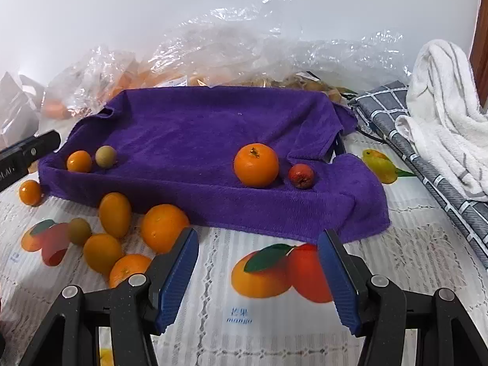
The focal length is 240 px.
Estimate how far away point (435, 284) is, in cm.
14.7
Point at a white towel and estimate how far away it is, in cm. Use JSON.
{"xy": [466, 142], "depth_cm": 19.8}
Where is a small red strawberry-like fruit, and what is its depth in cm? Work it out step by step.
Pixel: (302, 175)
Edge pixels: (288, 176), (314, 176)
Apparent size = 314 - 288 = 26 px
True size ≈ 2.4 cm
Depth = focal length · true size / apparent size = 240 · 2.4 / 26 = 22.2 cm
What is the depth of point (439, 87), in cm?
23.4
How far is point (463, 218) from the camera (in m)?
0.177
